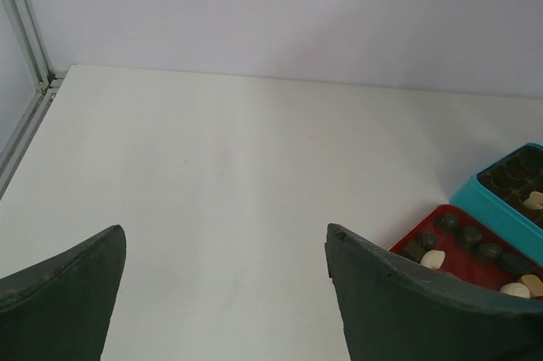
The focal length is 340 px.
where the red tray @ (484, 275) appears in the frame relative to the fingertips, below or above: Below
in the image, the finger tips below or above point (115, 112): Below
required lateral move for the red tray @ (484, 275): Right
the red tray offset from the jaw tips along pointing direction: 113 mm
